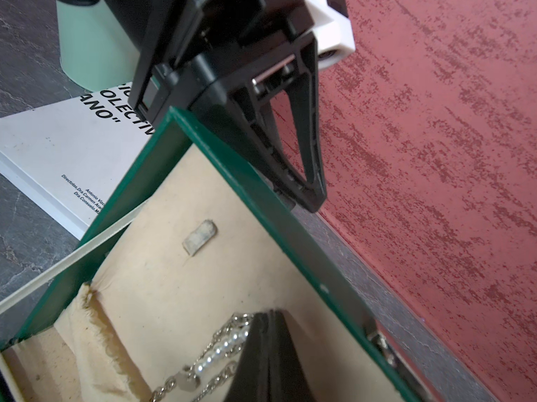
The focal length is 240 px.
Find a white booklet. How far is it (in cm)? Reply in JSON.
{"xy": [63, 149], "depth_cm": 22.1}
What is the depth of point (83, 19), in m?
0.264
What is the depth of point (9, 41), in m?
0.300
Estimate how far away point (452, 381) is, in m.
0.379
